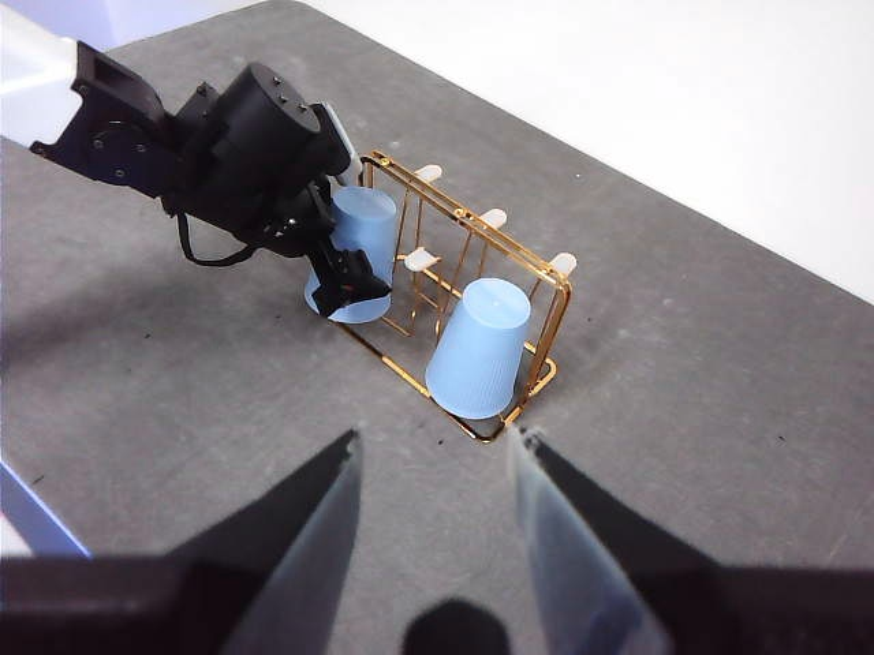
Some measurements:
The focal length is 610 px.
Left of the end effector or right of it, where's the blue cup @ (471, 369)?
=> right
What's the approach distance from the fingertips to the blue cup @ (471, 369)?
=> 13.2 inches
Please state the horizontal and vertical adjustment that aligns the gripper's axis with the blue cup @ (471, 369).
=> 0.8 inches to the right; 5.5 inches down
